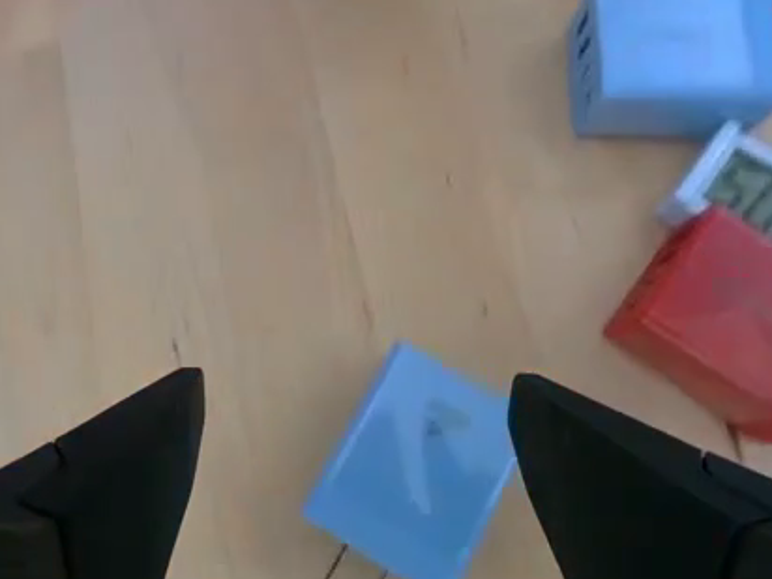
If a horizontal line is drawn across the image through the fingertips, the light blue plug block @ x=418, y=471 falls below it.
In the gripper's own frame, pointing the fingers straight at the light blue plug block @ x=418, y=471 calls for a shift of 22 mm right and 46 mm down.
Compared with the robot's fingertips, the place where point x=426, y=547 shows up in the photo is lower.
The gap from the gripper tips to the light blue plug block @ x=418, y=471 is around 65 mm.
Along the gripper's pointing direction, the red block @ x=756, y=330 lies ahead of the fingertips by 56 mm.
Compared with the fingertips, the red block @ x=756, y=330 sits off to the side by 116 mm right.
